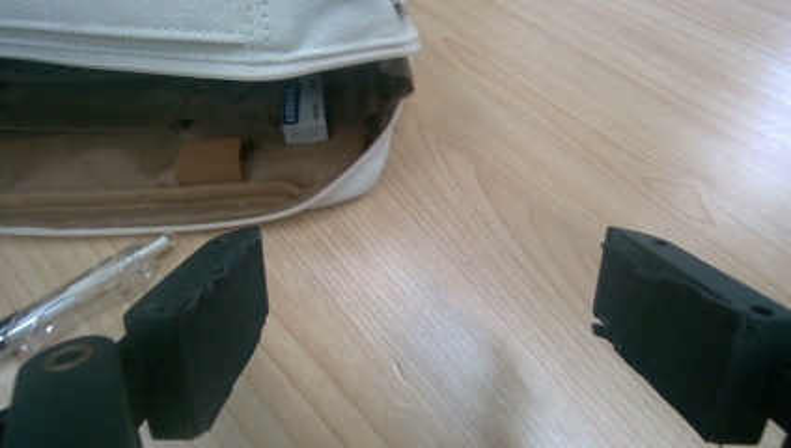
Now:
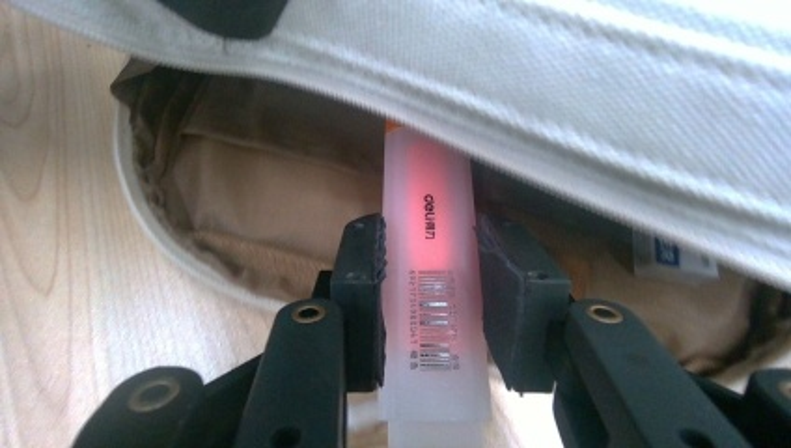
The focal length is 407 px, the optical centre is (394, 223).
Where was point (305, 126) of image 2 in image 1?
[38, 123]
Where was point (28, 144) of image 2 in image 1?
out of view
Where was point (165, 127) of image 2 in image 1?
out of view
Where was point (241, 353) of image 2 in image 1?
out of view
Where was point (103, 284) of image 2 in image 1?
out of view
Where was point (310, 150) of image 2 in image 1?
[44, 138]
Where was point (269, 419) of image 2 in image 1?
on the gripper
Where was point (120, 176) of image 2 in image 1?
out of view
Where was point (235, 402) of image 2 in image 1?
on the gripper
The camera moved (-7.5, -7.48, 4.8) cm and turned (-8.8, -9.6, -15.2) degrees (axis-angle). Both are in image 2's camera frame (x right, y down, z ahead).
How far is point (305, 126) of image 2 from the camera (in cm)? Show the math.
In image 1: (38, 123)
Lens distortion: small
Corrected for the turn = (38, 123) rotated by (8.8, 9.6, 15.2) degrees = (168, -8)
Parallax in x = 168 - 305 = -137 px
Pixels from centre = 168 - 394 = -226 px
Depth = (focal length * move right - pixels from centre * move ahead) / parallax = (407 * (-7.5) - (-226) * 4.8) / (-137) = (-3052.5 - (-1084.8)) / (-137) = -1967.7 / (-137) = 14.4 cm
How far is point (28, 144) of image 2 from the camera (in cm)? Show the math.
In image 1: out of view, so can't triangulate
Depth by eye ~ 16.0 cm
